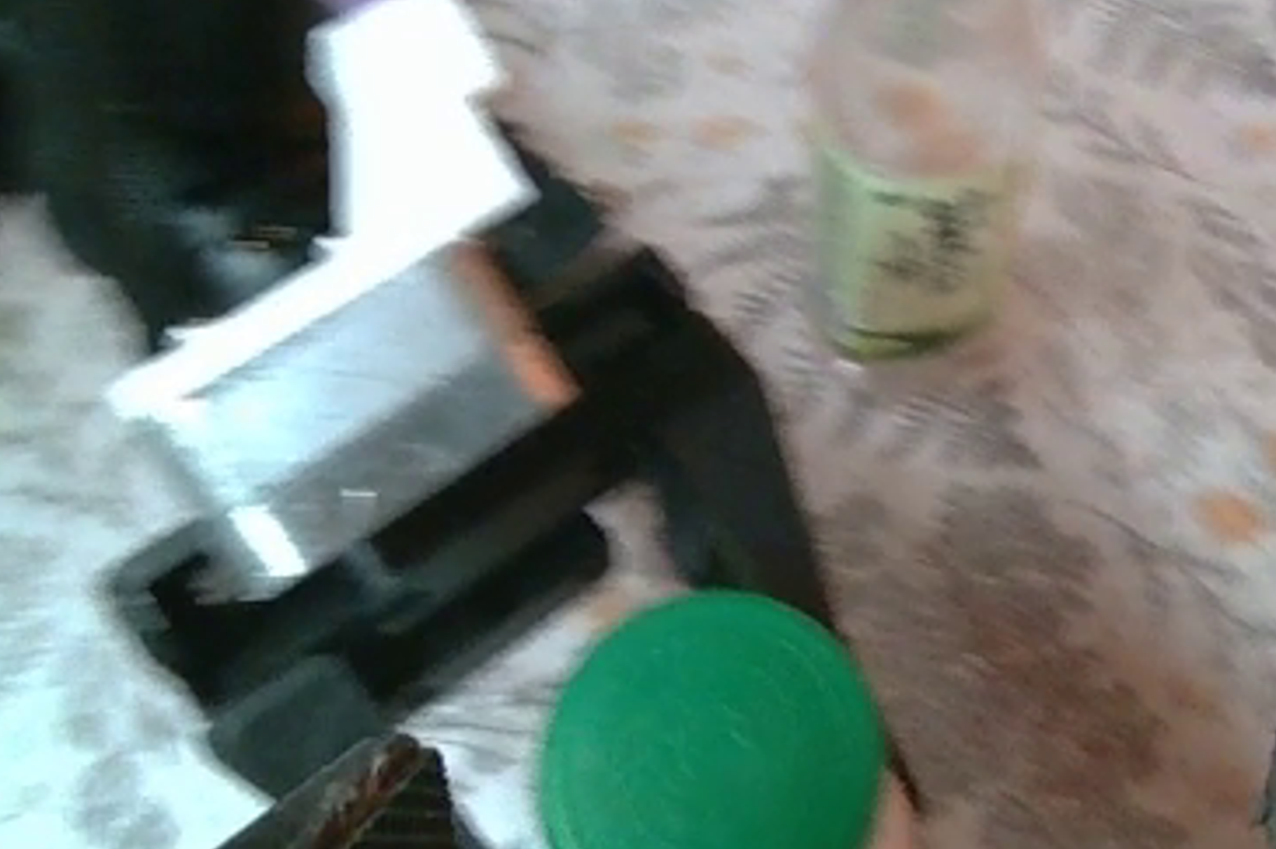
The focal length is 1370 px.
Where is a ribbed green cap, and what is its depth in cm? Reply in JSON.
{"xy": [714, 735], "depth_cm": 14.7}
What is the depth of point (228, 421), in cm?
14.3
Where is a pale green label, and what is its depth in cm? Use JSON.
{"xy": [910, 246], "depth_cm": 40.3}
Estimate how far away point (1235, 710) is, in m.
0.415
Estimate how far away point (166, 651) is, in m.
0.195
